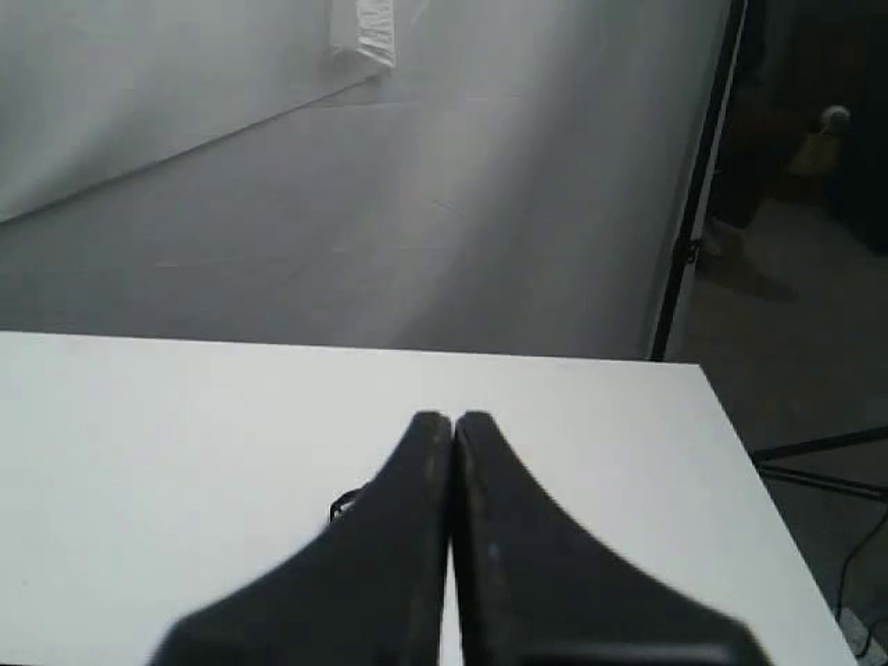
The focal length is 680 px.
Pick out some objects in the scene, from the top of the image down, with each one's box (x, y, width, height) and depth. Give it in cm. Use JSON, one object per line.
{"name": "gray plastic sheet", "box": [0, 0, 730, 358], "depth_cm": 110.3}
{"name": "black metal pole", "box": [751, 426, 137, 37], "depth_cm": 125.7}
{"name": "black metal pole", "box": [758, 465, 130, 37], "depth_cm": 132.7}

